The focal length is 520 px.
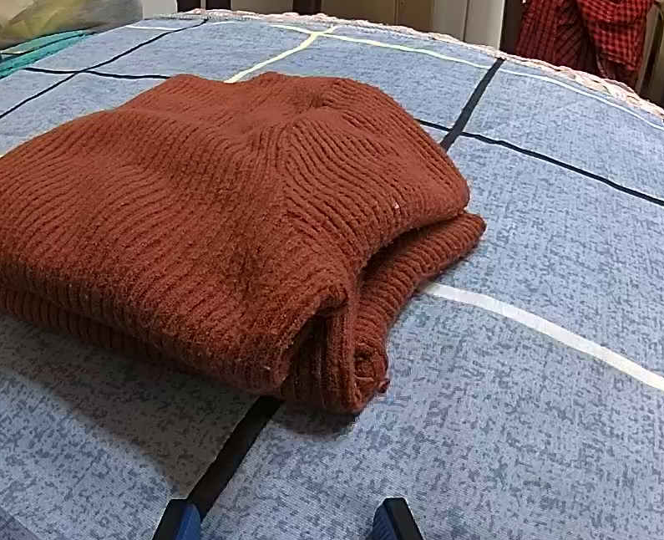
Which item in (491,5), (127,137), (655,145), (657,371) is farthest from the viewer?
(491,5)

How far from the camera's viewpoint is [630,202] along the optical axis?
0.851ft

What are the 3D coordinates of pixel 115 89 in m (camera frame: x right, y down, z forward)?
(-0.160, -0.147, 0.356)

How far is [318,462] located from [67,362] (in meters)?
0.09

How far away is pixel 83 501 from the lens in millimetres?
110

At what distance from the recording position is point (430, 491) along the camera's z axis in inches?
4.72

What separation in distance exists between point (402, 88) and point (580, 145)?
13.0 centimetres

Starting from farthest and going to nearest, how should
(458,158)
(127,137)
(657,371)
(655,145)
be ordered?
(655,145) > (458,158) > (127,137) > (657,371)

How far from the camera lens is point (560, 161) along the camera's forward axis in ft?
0.94

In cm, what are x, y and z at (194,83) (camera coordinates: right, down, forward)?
(-7.8, -11.5, 28.7)

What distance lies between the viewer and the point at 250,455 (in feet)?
0.41

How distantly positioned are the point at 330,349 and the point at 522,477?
6.3cm

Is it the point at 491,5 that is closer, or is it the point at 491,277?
the point at 491,277

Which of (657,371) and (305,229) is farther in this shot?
(657,371)

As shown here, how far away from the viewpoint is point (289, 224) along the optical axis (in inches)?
5.47

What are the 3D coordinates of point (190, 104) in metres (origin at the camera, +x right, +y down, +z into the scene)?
(-0.072, -0.092, 0.260)

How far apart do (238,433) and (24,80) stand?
440mm

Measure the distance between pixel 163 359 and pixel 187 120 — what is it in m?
0.11

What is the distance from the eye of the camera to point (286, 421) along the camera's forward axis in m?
0.14

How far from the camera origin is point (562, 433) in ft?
0.45

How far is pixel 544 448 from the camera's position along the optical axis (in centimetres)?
13.2

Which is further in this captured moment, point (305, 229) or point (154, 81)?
point (154, 81)
